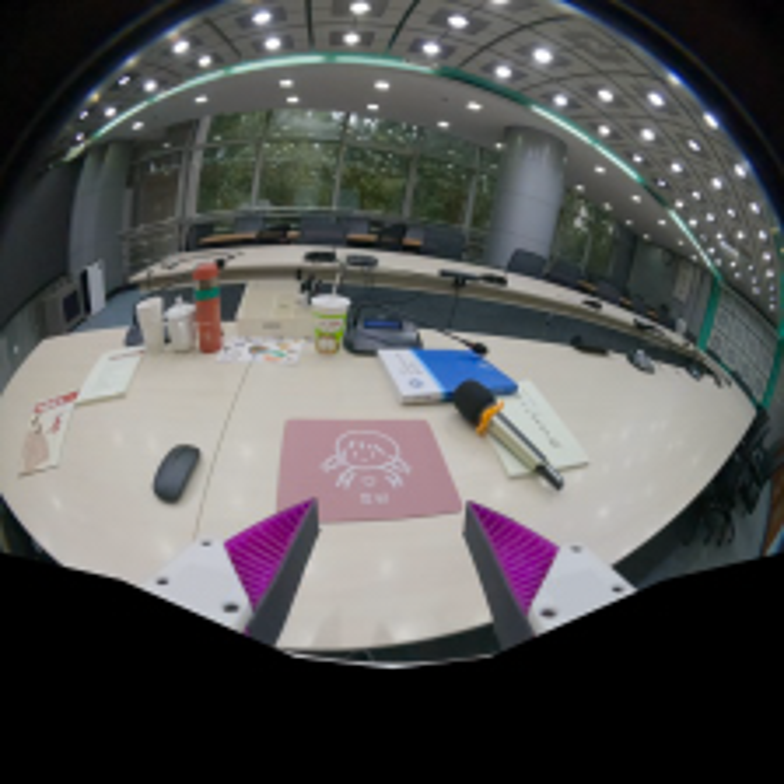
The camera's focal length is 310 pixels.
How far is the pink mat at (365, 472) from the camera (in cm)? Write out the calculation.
True span ~ 25.2 cm
Endpoints: (281, 472), (446, 472)
Span in the image = 446 - 281 = 165 px
Distance from the camera = focal length * true span / span in the image = 310 * 25.2 / 165 = 47.3 cm
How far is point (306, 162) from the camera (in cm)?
396.0
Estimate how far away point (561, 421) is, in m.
0.613
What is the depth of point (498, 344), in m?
0.987
